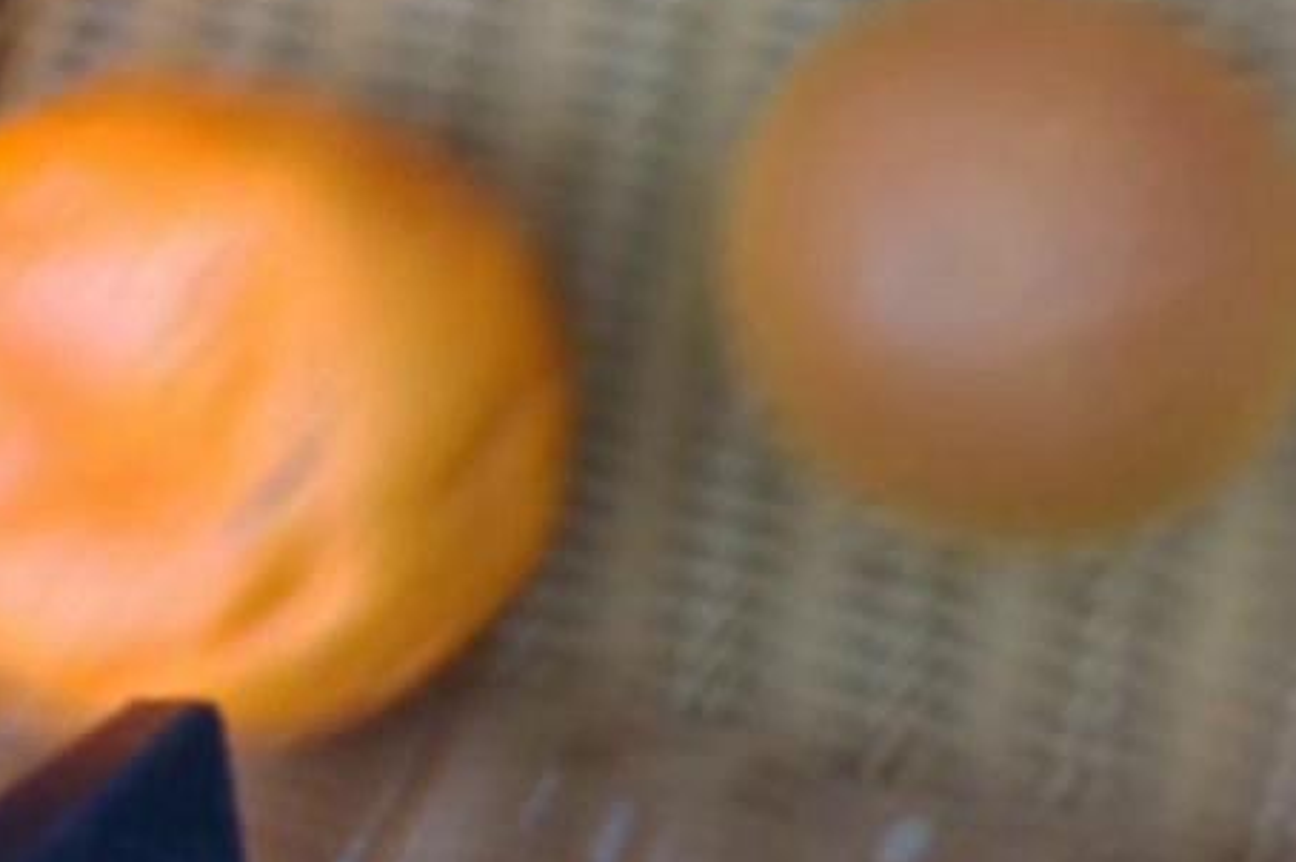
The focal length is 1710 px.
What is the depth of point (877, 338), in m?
0.175
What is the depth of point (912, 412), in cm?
17.5
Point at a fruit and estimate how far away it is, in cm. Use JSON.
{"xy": [246, 363], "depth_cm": 16.1}
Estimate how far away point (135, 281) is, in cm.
16.1
